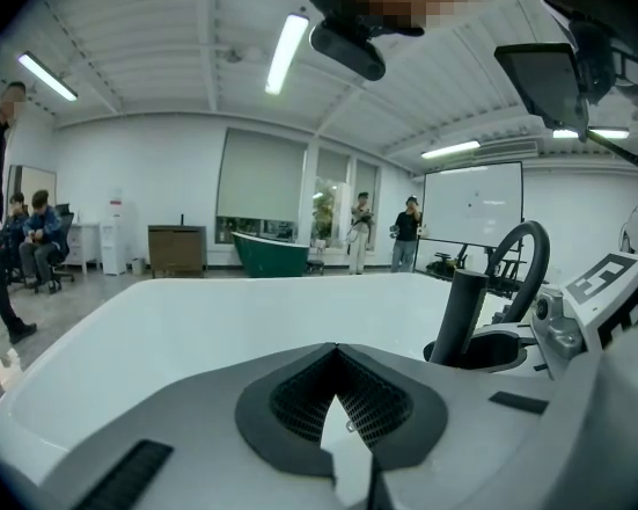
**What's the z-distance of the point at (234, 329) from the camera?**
0.42 m

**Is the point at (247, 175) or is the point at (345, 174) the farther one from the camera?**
the point at (345, 174)

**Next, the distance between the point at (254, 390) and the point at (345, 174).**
4.00 m

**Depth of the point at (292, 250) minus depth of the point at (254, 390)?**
2.49 m

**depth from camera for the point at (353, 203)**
3.71 m

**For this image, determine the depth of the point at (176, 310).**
0.44 m

